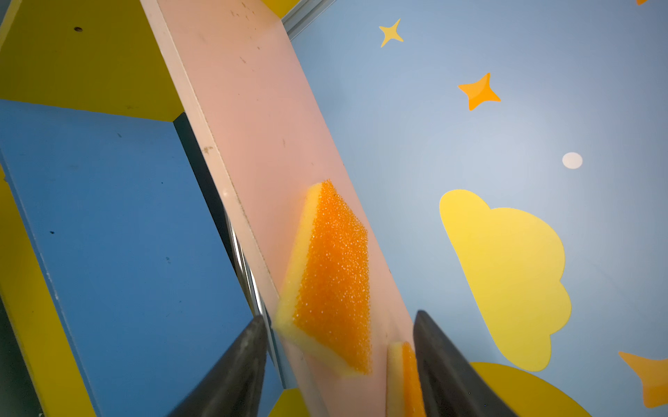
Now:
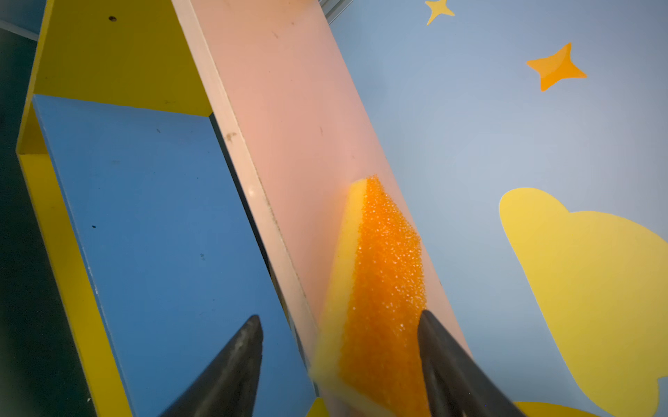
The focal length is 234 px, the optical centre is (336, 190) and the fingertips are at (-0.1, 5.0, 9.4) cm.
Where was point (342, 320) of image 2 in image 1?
[297, 288]
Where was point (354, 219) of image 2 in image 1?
[310, 215]
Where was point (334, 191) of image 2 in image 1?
[295, 192]
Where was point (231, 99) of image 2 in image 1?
[208, 119]
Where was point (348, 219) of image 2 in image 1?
[305, 215]
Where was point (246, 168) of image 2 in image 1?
[221, 175]
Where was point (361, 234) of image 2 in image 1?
[314, 226]
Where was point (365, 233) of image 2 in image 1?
[318, 225]
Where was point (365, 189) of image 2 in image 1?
[320, 191]
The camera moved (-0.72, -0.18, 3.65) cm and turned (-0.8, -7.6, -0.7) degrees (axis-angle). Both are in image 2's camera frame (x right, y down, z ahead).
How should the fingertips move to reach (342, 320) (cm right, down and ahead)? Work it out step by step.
Match in image 1: (297, 288)
Lens distortion: small
Without the rotation = (297, 288) rotated by (0.8, 7.6, 0.7) degrees = (327, 283)
Parallax in y = 283 - 320 = -37 px
Pixels from centre = 283 - 190 = 93 px
Depth = (focal length · move down - pixels from centre · move ahead) / parallax = (234 · (-0.18) - 93 · 3.65) / (-37) = (-42.12 - 339.45) / (-37) = -381.57 / (-37) = 10.3 cm
Right of the camera ≈ 0.3 cm
Down from the camera ≈ 5.4 cm
Offset = (right, down, depth) - fingertips = (0.3, 5.4, 10.3) - (-0.1, 5.0, 9.4) = (0.4, 0.4, 0.9) cm
Between the fingers? maybe
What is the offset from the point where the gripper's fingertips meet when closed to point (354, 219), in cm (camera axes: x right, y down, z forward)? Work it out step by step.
Match in image 1: (310, 215)
Lens distortion: small
Without the rotation = (310, 215) rotated by (0.8, 7.6, 0.7) degrees = (341, 211)
Parallax in x = 341 - 354 = -13 px
Pixels from centre = 341 - 336 = 5 px
Depth = (focal length · move right - pixels from centre · move ahead) / parallax = (234 · (-0.72) - 5 · 3.65) / (-13) = (-168.48 - 18.25) / (-13) = -186.73 / (-13) = 14.4 cm
Right of the camera = (x - centre x) · depth / focal length = (354 - 336) · 14.4 / 234 = 1.1 cm
Down from the camera = (y - centre y) · depth / focal length = (219 - 190) · 14.4 / 234 = 1.8 cm
Offset = (right, down, depth) - fingertips = (1.1, 1.8, 14.4) - (-0.1, 5.0, 9.4) = (1.2, -3.2, 5.0) cm
Between the fingers? no
